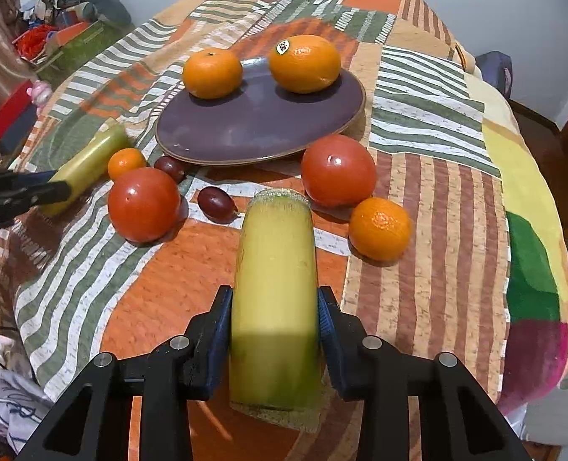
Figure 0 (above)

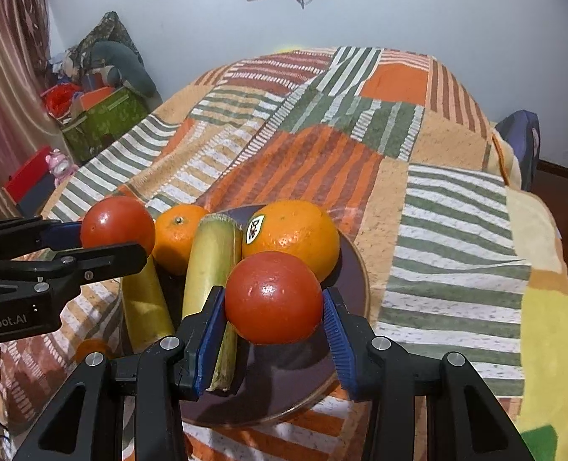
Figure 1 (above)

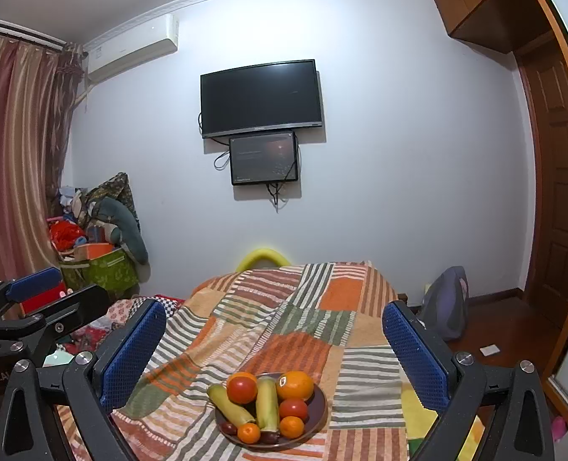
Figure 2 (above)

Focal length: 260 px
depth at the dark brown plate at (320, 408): 356 mm
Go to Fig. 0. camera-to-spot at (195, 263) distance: 144 mm
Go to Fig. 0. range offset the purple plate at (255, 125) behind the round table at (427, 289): 72 mm
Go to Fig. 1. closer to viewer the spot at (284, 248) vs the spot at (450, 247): the spot at (284, 248)
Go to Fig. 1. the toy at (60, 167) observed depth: 673 mm
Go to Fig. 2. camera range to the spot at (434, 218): 1468 mm
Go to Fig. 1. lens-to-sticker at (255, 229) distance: 165 mm
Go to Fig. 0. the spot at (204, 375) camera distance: 66 mm
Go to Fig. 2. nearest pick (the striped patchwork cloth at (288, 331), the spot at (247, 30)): the striped patchwork cloth at (288, 331)
